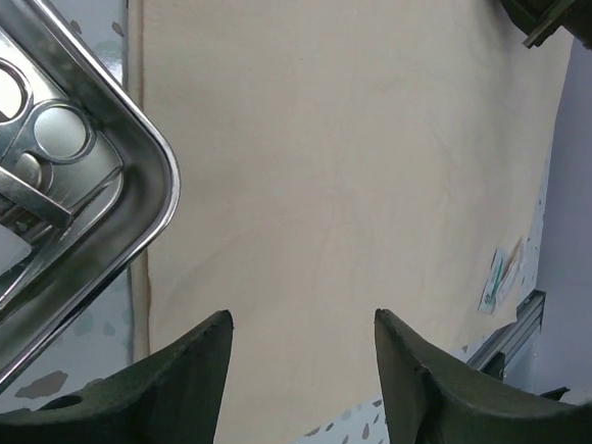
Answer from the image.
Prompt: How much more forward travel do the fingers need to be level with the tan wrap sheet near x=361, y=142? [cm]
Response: 19.0 centimetres.

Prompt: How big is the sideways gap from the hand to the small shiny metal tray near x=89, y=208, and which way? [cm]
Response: 10.6 centimetres left.

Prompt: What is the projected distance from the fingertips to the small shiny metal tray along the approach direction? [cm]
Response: 6.1 centimetres.

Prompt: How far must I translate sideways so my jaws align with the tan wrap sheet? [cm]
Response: 3.8 centimetres right.

